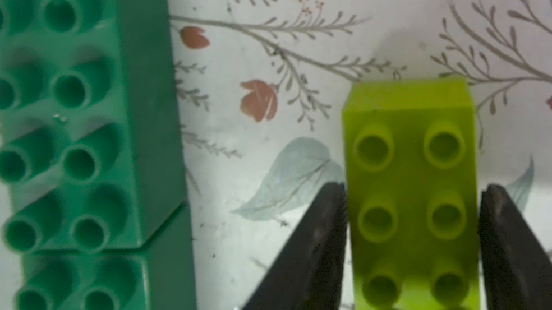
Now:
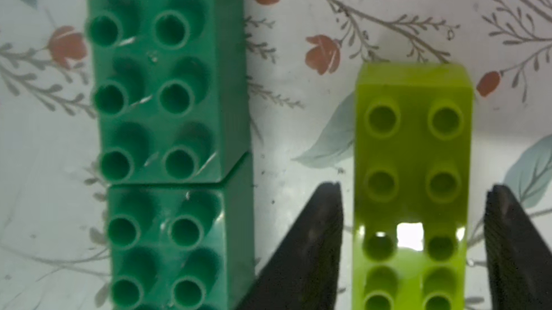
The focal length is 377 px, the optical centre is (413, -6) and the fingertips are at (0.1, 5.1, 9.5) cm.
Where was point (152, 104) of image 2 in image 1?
[56, 170]
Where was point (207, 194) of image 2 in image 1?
[126, 260]
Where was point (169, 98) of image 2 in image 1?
[73, 164]
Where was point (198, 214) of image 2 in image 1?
[113, 285]
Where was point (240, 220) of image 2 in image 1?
[171, 282]
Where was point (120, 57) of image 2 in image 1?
[28, 116]
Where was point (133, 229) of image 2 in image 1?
[43, 302]
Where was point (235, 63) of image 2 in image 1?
[164, 112]
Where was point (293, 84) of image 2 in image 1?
[229, 133]
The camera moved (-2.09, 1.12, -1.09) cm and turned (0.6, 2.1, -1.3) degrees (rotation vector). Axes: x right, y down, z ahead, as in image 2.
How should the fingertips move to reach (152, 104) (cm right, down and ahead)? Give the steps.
In image 1: (56, 170)
Lens distortion: small
Corrected for the turn = (56, 170) rotated by (-0.6, -2.1, 1.3) degrees = (23, 173)
Parallax in x = 23 - 152 = -129 px
Pixels from centre = 23 - 413 = -390 px
Depth = (focal length · move right - pixels from centre · move ahead) / parallax = (377 · (-2.09) - (-390) · (-1.09)) / (-129) = (-787.93 - 425.1) / (-129) = -1213.03 / (-129) = 9.4 cm
Right of the camera = (x - centre x) · depth / focal length = (152 - 413) · 9.4 / 377 = -6.5 cm
Down from the camera = (y - centre y) · depth / focal length = (104 - (-6)) · 9.4 / 377 = 2.7 cm
Offset = (right, down, depth) - fingertips = (-6.5, 2.7, 9.4) - (0.1, 5.1, 9.5) = (-6.6, -2.4, -0.1) cm
Between the fingers? no
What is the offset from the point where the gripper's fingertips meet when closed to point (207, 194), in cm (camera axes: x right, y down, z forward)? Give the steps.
In image 1: (126, 260)
Lens distortion: small
Corrected for the turn = (126, 260) rotated by (-0.6, -2.1, 1.3) degrees = (95, 267)
Parallax in x = 95 - 207 = -112 px
Pixels from centre = 95 - 413 = -318 px
Depth = (focal length · move right - pixels from centre · move ahead) / parallax = (377 · (-2.09) - (-318) · (-1.09)) / (-112) = (-787.93 - 346.62) / (-112) = -1134.55 / (-112) = 10.1 cm
Right of the camera ≈ -5.5 cm
Down from the camera ≈ 5.0 cm
Offset = (right, down, depth) - fingertips = (-5.5, 5.0, 10.1) - (0.1, 5.1, 9.5) = (-5.6, -0.1, 0.6) cm
Between the fingers? no
